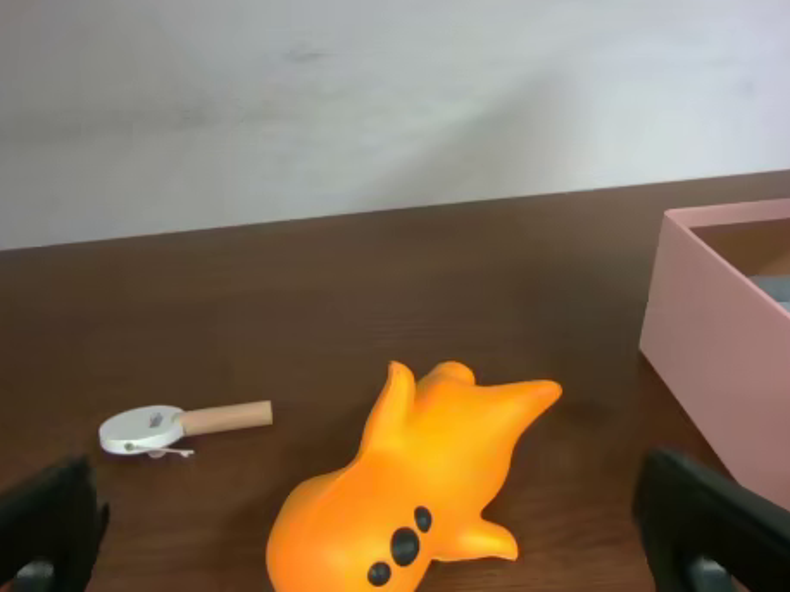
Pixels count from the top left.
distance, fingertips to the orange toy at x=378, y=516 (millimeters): 131
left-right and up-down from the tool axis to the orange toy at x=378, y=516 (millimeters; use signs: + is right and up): 2, -102
